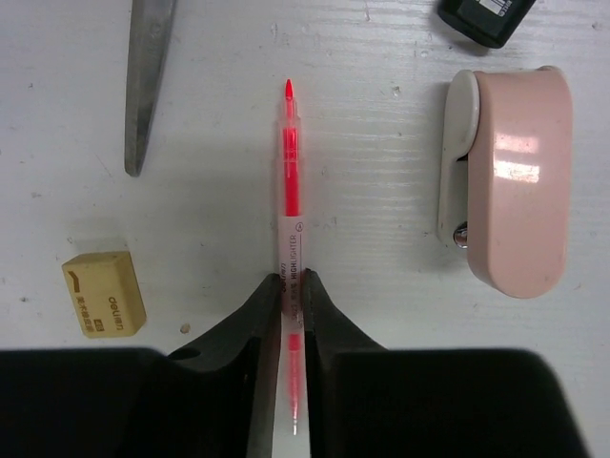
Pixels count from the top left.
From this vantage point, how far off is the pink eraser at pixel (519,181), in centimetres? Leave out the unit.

10.0

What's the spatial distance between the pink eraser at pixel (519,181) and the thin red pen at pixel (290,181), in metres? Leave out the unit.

0.072

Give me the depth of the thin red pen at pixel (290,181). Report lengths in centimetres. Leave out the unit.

13.5

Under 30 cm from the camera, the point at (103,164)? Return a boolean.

true

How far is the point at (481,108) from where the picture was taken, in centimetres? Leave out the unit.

10.4

